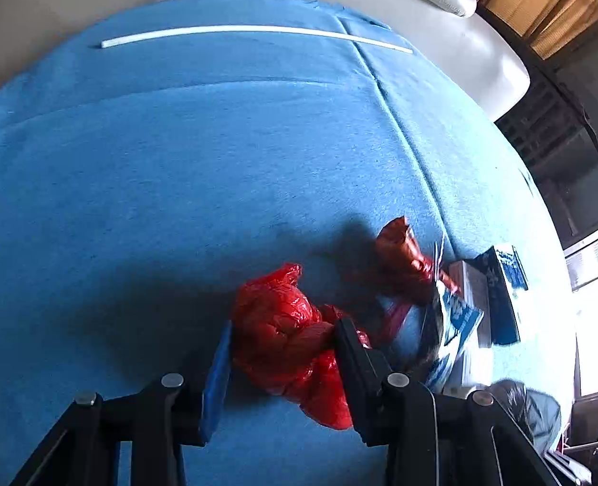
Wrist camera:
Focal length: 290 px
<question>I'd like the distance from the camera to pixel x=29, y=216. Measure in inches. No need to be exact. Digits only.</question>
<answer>5</answer>
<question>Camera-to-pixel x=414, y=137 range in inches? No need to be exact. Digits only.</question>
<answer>12</answer>
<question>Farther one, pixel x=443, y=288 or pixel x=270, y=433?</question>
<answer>pixel x=443, y=288</answer>
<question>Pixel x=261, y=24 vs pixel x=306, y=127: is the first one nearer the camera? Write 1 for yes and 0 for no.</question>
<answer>0</answer>
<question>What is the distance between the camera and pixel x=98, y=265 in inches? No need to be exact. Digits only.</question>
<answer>5</answer>
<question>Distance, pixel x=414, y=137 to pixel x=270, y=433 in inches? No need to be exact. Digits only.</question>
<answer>12</answer>
